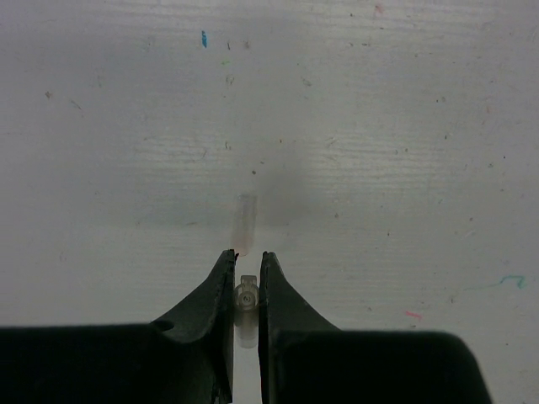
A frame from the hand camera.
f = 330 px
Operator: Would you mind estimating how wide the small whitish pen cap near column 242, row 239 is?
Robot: It measures about 1.2 cm.
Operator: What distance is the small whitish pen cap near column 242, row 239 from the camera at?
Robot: Estimated at 18.3 cm.
